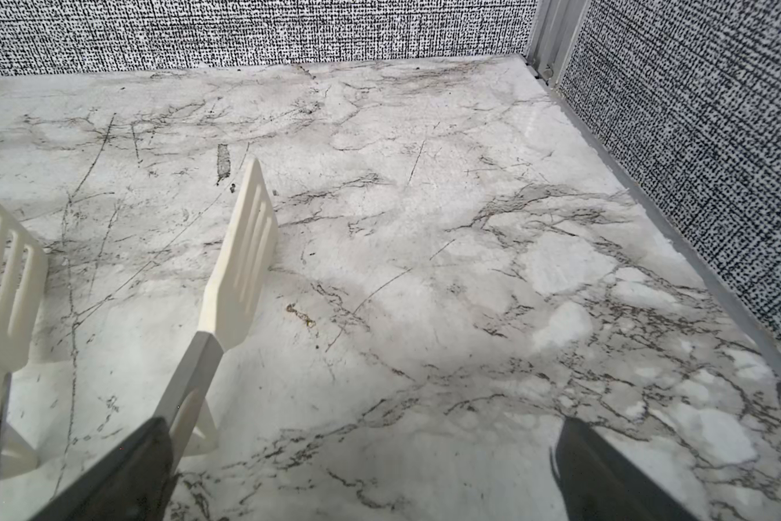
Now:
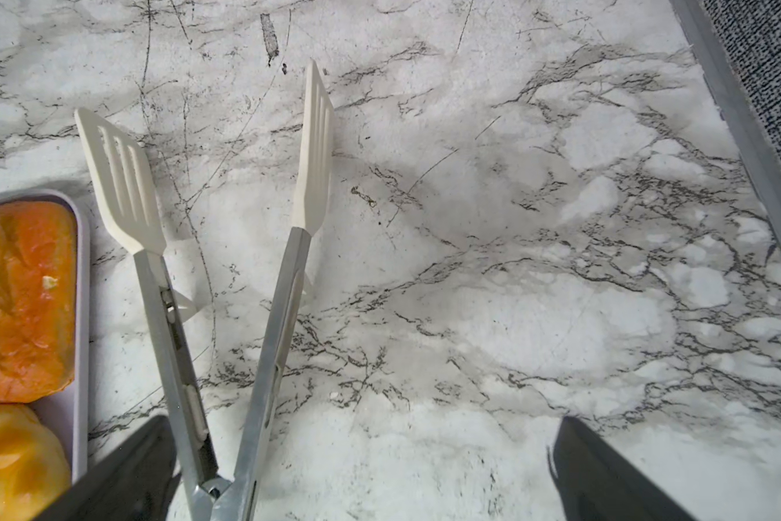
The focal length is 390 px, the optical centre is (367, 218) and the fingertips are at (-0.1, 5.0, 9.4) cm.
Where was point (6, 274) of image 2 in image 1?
out of view
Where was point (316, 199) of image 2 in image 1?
[235, 299]
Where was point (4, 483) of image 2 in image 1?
out of view
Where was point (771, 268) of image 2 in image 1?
out of view
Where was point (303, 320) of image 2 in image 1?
[194, 481]
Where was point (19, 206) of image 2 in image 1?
out of view
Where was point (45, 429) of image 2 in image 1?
out of view
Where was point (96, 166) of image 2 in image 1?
out of view
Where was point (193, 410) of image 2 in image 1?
out of view
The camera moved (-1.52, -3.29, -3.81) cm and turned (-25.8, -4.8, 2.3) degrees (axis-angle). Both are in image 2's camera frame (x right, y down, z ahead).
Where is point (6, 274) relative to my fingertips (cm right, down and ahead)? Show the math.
Same point in image 1: out of view, so can't triangulate
Depth by eye ≈ 21.7 cm
Right of the camera ≈ -20.1 cm
Down from the camera ≈ 2.9 cm
From the fingertips = (right, down, depth) − fingertips = (-20.1, 2.9, 21.7) − (-0.1, 5.0, 9.4) = (-20.0, -2.1, 12.3) cm
Would closing now pinch that exact spot? no
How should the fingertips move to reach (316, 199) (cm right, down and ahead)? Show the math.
Same point in image 1: (235, 299)
Lens distortion: small, but non-square pixels can throw off triangulation
Depth by eye ≈ 21.7 cm
Right of the camera = (x − centre x) × depth / focal length = (316 − 367) × 21.7 / 390 = -2.8 cm
Down from the camera = (y − centre y) × depth / focal length = (199 − 218) × 21.7 / 390 = -1.1 cm
From the fingertips = (right, down, depth) − fingertips = (-2.8, -1.1, 21.7) − (-0.1, 5.0, 9.4) = (-2.7, -6.1, 12.3) cm
Would closing now pinch that exact spot? no
